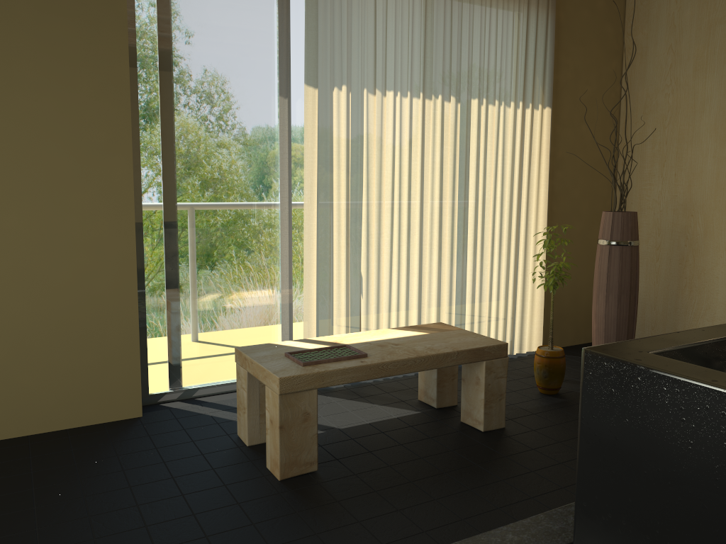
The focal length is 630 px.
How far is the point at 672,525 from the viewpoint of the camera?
1.21 metres

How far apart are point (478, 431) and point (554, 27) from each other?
2.62 meters

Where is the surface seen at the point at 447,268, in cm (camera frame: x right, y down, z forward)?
(51, 3, 380)

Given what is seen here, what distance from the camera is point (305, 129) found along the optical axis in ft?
10.6

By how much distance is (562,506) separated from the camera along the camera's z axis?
2.19 meters

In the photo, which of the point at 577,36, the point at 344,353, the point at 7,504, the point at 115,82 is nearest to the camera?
the point at 7,504

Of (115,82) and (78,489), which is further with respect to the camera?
(115,82)

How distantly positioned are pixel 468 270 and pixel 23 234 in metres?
2.42

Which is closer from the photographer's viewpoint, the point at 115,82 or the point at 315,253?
the point at 115,82

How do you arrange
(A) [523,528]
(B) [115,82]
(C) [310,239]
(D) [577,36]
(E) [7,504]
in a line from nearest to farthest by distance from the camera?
(A) [523,528] → (E) [7,504] → (B) [115,82] → (C) [310,239] → (D) [577,36]

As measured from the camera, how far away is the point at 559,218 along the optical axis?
13.9 feet

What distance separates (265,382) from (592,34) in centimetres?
330

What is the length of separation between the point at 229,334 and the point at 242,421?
0.75m

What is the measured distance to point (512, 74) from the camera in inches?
152

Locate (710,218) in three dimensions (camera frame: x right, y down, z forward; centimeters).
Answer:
(215, -27, 390)

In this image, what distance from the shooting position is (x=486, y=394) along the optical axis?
2.82 m

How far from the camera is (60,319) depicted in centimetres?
280

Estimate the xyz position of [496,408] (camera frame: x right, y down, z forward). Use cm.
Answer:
(61, 67, 286)

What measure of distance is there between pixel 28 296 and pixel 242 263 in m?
1.04

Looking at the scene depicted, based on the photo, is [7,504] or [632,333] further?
[632,333]

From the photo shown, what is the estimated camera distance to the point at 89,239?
2827 mm

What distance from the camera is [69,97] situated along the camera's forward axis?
8.96 feet

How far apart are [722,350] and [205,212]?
2466 mm
